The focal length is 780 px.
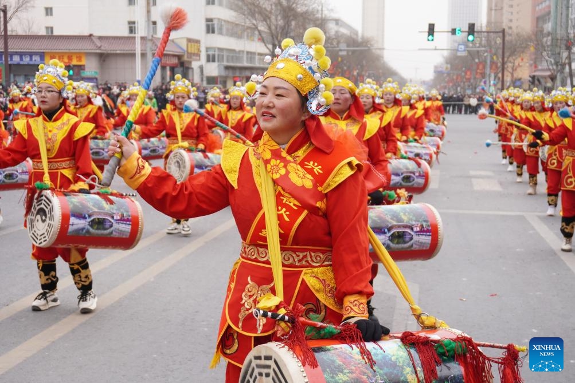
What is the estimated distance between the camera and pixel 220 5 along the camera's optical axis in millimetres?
66500

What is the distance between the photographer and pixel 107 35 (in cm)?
5766

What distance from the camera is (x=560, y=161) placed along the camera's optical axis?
434 inches

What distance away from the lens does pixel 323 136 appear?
130 inches

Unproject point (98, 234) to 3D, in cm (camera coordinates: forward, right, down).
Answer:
(611, -148, 34)

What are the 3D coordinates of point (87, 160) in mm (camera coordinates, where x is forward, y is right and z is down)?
(6867, -1757, -278)

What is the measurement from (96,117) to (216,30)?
54758 mm

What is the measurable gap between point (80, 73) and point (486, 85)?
100ft

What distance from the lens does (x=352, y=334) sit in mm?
2896

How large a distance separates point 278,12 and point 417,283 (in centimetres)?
4257

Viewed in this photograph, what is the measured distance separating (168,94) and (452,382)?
10.1m

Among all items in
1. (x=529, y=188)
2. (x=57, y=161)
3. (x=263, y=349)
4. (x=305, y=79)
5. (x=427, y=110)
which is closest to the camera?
(x=263, y=349)

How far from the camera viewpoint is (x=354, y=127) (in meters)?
6.70

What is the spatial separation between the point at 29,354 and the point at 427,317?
349cm

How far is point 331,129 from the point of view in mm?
3525

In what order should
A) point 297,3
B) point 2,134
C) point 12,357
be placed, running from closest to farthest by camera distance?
point 12,357 → point 2,134 → point 297,3

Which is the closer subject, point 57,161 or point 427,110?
point 57,161

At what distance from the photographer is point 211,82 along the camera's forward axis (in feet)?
224

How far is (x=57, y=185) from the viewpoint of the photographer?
682cm

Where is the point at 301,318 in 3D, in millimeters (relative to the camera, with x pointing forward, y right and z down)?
(2828, 50, 459)

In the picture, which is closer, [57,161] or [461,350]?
[461,350]

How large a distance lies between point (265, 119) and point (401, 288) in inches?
36.8
